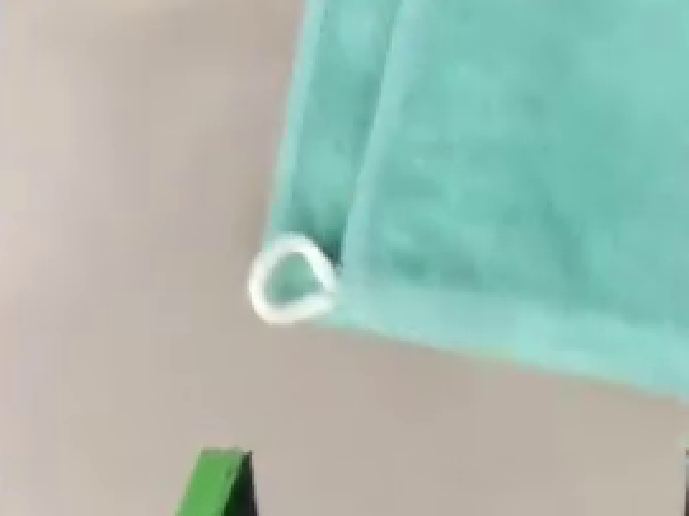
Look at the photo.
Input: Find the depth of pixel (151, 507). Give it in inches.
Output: 13.7
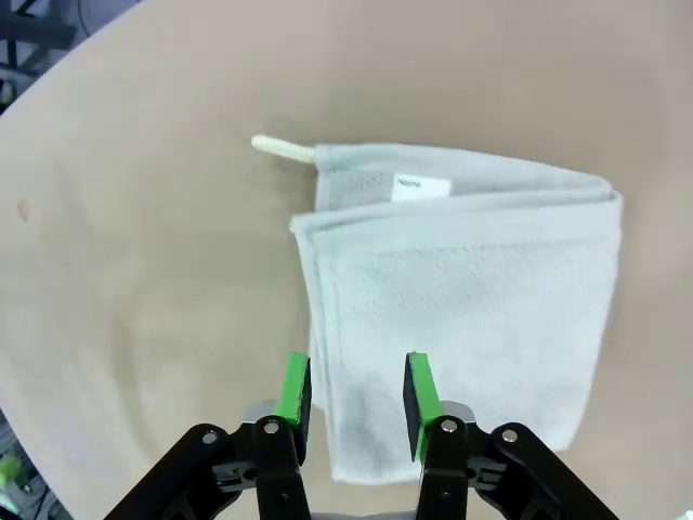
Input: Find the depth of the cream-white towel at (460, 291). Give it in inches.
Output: 8.5
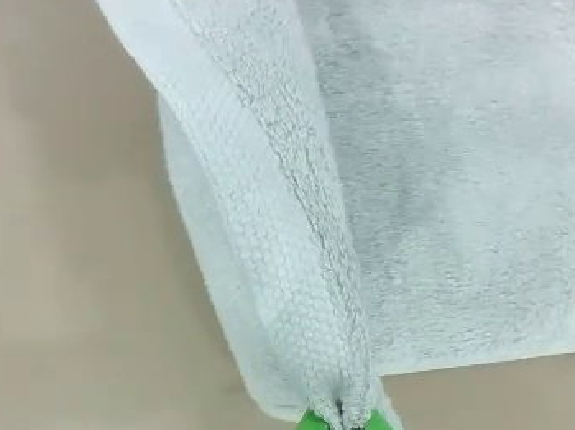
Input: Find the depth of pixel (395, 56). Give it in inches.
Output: 9.0
